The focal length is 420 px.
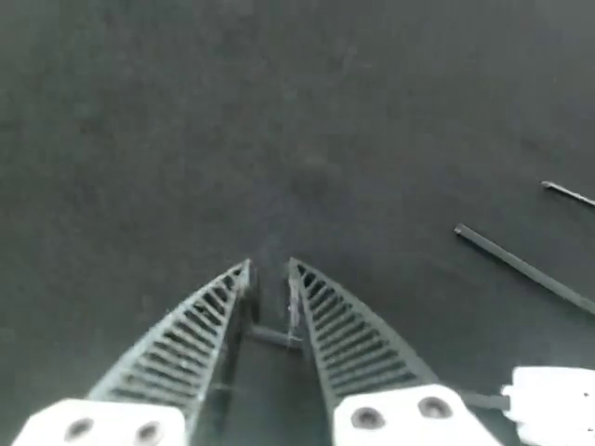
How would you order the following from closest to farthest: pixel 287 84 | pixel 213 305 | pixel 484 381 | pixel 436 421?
pixel 436 421 → pixel 213 305 → pixel 484 381 → pixel 287 84

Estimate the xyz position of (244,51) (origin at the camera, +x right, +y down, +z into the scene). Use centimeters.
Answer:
(-2.2, -7.6, 19.5)

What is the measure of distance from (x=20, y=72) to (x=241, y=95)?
3.56 inches

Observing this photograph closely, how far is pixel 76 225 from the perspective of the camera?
0.517 ft

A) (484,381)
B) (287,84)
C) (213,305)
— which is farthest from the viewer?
(287,84)

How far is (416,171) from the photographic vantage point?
0.618ft

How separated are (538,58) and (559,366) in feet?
0.510

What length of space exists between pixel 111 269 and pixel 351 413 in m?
0.111

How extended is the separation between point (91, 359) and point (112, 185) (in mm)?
64

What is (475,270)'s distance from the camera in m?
0.177

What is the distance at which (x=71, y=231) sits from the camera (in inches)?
6.16

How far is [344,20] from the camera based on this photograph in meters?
0.211

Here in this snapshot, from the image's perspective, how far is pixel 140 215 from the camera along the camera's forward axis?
0.162 m

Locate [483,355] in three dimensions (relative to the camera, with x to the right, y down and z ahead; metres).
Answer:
(0.075, 0.054, 0.165)

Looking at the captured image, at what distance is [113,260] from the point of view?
15.5cm

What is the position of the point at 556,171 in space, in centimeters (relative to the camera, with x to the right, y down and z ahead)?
(12.4, -2.1, 20.0)

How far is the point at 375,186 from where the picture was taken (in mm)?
182

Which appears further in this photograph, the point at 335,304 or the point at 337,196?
the point at 337,196

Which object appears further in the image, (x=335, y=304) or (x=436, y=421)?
(x=335, y=304)

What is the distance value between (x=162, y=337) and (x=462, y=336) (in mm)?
122

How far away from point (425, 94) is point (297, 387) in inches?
5.72

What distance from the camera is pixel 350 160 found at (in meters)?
0.185
